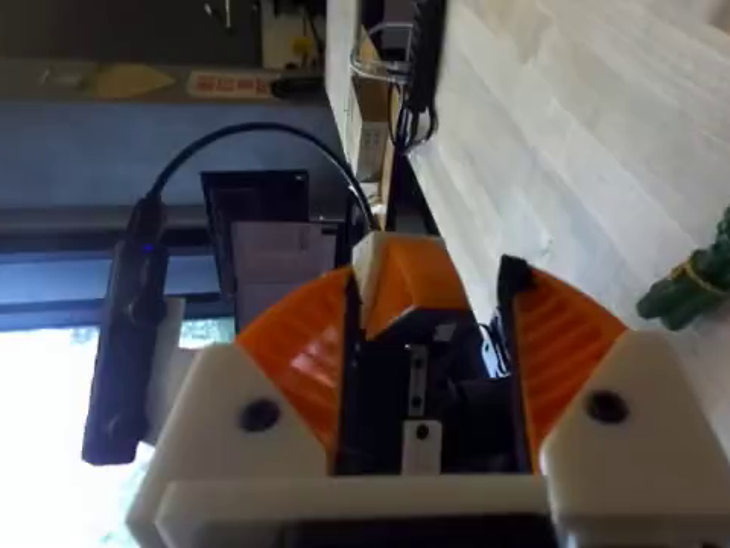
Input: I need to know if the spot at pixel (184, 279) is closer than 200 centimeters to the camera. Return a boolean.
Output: false
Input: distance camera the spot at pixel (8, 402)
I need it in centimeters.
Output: 247.3 centimeters
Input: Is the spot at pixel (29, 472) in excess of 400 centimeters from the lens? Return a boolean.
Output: false
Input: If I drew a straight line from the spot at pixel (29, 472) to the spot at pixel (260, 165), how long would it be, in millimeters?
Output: 1539 millimeters
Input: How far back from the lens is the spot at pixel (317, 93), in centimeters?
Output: 254.8 centimeters
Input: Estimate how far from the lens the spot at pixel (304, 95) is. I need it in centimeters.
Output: 252.6 centimeters
